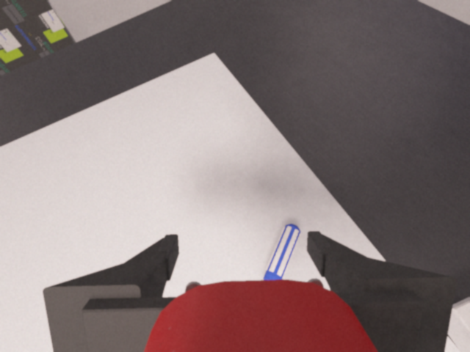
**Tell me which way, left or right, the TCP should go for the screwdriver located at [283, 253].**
right

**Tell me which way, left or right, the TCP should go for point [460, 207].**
right

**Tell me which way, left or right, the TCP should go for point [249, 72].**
right

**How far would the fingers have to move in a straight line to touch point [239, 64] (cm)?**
~34.2 cm

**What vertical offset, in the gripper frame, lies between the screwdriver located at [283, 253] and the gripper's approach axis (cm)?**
down 5.9 cm

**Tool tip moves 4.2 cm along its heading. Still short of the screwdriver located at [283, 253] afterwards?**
yes

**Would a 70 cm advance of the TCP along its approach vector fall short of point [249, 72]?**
no

